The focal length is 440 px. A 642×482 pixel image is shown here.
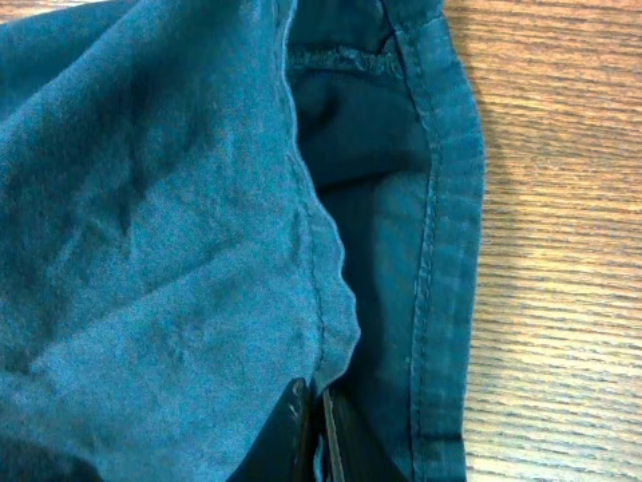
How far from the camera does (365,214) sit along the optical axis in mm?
108

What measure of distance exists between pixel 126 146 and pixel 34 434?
0.08 m

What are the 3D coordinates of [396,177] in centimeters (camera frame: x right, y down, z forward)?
(1.9, -1.6, 10.8)

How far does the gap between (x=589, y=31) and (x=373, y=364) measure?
3.85 inches

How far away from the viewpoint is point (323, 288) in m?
0.11

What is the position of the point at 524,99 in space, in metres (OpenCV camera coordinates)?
(0.051, -0.035, 0.106)

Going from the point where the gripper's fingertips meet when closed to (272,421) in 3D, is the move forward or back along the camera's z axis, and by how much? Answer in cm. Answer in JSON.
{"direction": "back", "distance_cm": 2.3}

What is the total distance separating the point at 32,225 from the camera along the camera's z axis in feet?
0.38

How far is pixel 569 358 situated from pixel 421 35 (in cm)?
8.7

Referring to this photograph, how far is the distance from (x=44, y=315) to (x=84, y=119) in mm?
53

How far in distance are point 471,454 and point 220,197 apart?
0.09 metres

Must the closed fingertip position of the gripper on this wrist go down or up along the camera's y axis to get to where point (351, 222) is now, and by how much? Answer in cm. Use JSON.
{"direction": "up", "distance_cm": 3.9}

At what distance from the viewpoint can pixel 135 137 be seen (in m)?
0.12

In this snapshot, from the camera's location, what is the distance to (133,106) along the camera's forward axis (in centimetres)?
11.4

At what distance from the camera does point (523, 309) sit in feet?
0.34

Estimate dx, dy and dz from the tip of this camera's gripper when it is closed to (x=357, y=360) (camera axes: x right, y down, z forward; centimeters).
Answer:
(0.8, -0.5, 1.2)

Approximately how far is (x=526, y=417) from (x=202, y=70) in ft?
0.39

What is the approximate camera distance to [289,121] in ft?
0.36

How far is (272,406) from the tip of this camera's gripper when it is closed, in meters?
0.02

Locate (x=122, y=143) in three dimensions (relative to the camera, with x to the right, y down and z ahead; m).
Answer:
(-0.053, -0.026, 0.115)

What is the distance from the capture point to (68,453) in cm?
11.7

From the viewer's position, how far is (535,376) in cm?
10.3
